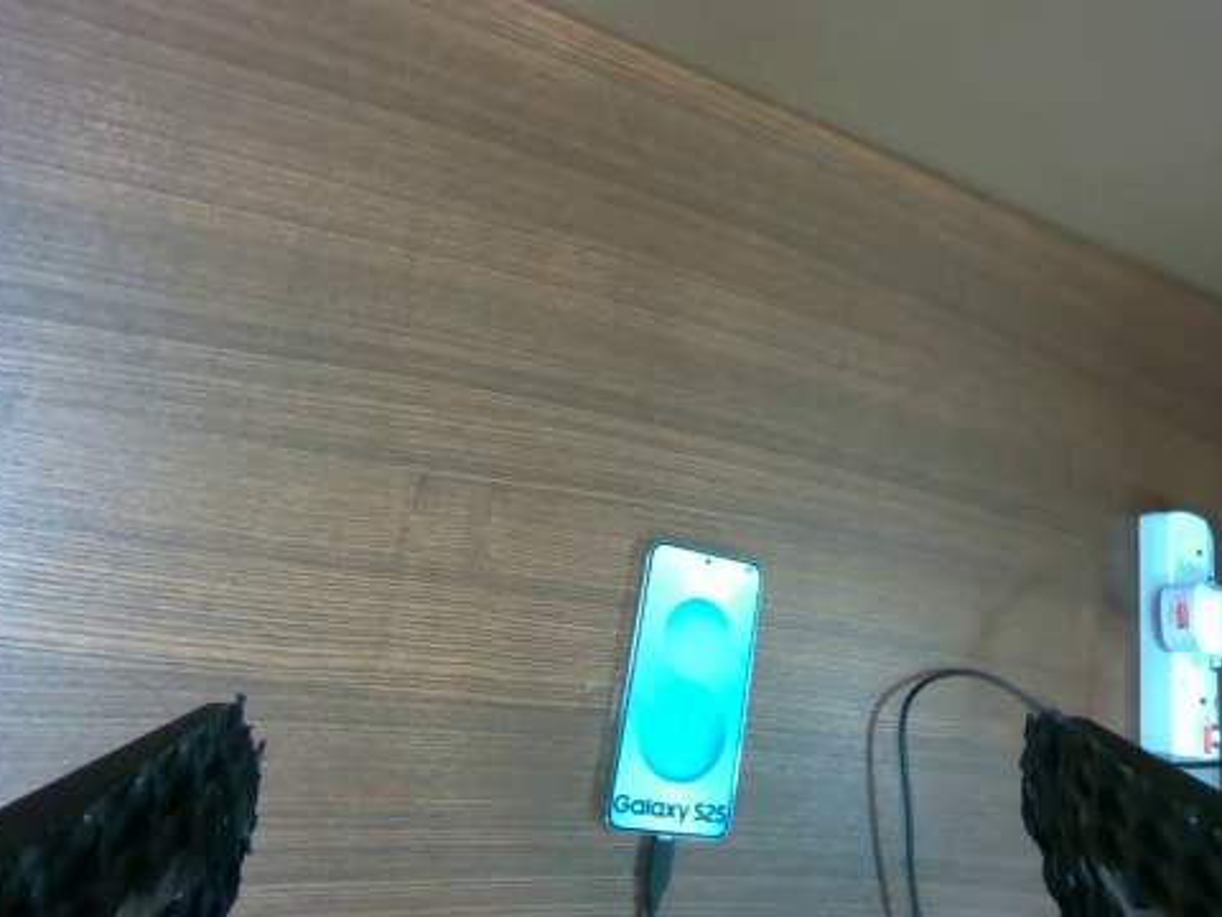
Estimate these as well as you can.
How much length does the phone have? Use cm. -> ~14.4 cm.
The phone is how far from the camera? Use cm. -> ~42.3 cm.
